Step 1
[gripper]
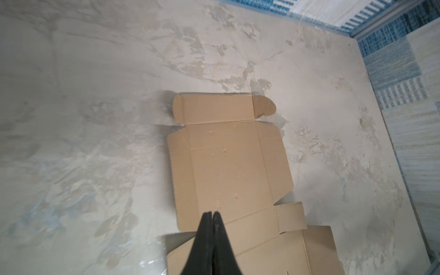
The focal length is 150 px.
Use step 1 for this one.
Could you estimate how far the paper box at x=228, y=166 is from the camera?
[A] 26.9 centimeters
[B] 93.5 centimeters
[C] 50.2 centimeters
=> A
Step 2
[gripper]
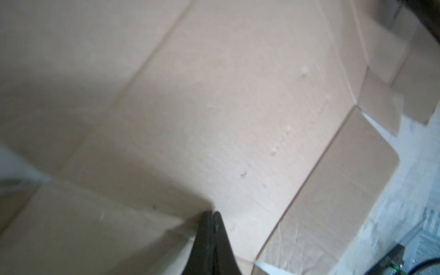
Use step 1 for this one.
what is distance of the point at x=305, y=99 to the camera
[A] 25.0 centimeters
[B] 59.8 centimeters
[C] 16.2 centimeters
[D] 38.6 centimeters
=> D
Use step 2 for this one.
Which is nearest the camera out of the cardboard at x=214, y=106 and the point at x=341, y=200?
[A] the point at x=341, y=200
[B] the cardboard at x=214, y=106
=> B
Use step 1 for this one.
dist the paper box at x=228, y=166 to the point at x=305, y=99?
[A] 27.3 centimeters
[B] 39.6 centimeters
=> A
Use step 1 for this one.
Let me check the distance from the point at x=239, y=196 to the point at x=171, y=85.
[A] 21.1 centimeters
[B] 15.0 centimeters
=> A
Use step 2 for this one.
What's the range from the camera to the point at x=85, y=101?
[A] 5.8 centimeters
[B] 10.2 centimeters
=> A
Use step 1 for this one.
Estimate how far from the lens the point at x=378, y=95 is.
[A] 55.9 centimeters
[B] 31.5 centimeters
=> A
